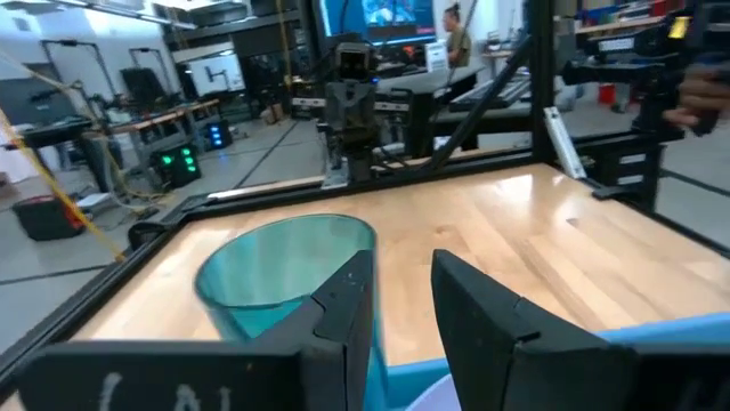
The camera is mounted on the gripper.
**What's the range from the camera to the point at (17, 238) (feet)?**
12.2 ft

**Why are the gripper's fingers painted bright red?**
They aren't red; they're black.

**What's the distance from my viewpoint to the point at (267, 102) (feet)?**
17.4 ft

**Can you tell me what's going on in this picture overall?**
A black gripper reaches over a light wooden tabletop, with a translucent teal container and something light blue close by. Behind the table is a busy workshop or lab with robotic equipment, desks, monitors and computers with glowing lights. A person stands in the background near a large screen.

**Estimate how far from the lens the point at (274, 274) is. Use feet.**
0.7 ft

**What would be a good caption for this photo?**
A robot gripper's view across a wooden worktable in a busy lab.

